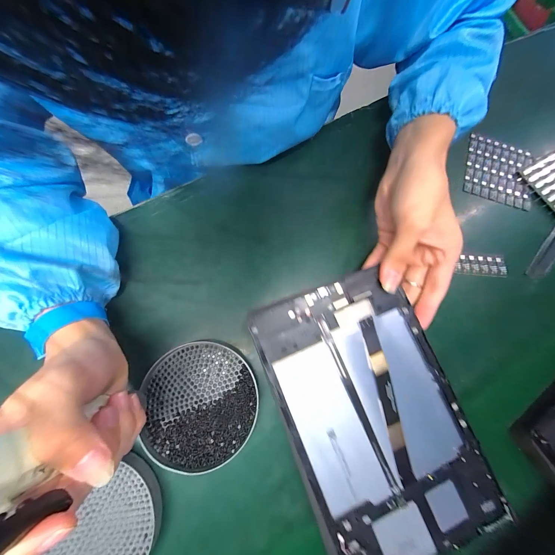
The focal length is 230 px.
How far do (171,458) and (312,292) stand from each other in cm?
20.6

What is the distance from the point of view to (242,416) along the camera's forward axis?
0.232 m

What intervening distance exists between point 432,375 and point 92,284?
334mm

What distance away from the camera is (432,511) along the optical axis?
201 millimetres

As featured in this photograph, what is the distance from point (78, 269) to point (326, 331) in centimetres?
23.5

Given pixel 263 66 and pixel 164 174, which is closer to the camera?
pixel 263 66

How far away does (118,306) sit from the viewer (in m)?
0.260

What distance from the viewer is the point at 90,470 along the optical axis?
0.128 meters

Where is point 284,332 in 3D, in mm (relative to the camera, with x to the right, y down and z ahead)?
(6, 51, 214)

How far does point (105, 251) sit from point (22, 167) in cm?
12.1

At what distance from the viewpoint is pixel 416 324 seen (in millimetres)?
225

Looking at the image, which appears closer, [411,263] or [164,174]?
[411,263]

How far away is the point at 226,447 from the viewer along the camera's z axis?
22.5cm

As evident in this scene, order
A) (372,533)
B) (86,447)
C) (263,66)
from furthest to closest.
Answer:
1. (263,66)
2. (372,533)
3. (86,447)

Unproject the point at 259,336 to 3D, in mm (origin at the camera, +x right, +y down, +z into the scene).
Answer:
(-17, 54, 213)

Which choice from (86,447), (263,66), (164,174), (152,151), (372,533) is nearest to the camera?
(86,447)

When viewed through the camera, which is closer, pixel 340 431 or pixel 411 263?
pixel 340 431

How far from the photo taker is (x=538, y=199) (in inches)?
13.31

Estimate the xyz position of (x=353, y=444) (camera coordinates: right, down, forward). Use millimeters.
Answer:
(66, 146, 204)

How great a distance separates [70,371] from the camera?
0.486ft

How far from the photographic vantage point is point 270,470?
0.234 metres

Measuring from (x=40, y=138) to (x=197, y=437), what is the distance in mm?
355

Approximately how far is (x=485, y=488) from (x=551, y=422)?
0.359ft
